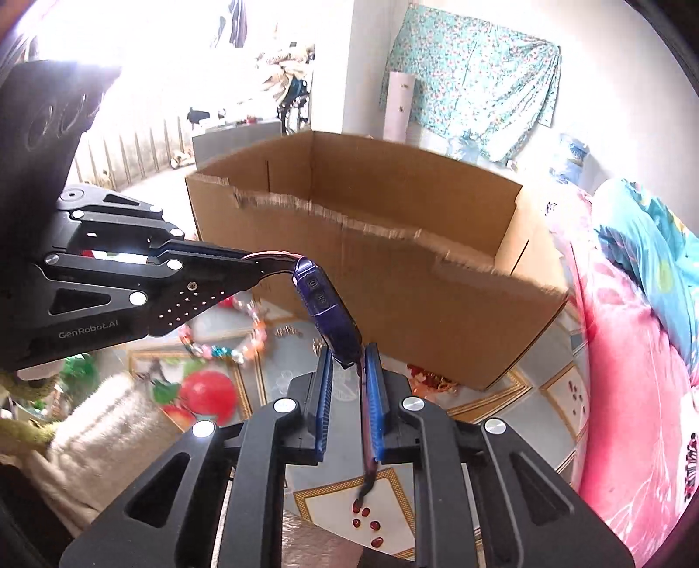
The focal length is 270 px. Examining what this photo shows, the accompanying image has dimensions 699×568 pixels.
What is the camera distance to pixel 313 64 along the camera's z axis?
1.596 meters

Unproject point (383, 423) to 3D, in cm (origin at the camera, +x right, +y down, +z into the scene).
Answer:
(1.1, 4.0, 7.3)

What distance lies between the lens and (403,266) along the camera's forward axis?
153mm

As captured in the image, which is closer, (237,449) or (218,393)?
(237,449)

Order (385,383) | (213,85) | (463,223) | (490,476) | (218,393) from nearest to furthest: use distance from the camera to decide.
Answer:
(490,476), (385,383), (218,393), (463,223), (213,85)

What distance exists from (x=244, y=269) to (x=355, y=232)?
2.58 inches

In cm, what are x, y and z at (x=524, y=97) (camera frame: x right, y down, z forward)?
(130.4, -140.1, 125.0)

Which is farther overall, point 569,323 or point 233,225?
point 569,323

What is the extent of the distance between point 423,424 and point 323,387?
1.55 inches

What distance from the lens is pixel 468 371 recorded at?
185mm

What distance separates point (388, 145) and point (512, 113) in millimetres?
1944

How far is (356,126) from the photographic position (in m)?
1.797

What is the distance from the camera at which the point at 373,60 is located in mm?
1500

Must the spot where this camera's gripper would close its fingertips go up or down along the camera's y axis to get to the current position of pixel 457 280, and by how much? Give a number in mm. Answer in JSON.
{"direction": "up", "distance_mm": 41}

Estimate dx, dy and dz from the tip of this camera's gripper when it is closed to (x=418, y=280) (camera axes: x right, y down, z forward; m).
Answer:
(0.041, -0.042, 0.025)

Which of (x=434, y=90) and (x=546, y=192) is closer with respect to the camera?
(x=546, y=192)

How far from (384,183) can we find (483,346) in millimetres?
275

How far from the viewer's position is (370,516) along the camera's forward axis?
0.124 m

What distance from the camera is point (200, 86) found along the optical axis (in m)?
1.696

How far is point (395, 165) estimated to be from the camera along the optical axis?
335 millimetres

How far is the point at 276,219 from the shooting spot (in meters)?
0.179

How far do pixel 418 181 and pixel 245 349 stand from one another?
0.292 m

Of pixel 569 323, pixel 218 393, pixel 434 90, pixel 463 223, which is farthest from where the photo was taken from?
pixel 434 90

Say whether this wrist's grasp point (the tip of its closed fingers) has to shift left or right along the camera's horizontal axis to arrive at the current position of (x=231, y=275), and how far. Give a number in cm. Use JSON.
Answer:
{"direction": "left", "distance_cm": 6.1}

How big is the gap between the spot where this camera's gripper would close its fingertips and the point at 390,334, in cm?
7.5

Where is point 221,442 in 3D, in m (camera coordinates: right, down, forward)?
(-0.036, 0.044, 0.062)

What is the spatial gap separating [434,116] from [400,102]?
310mm
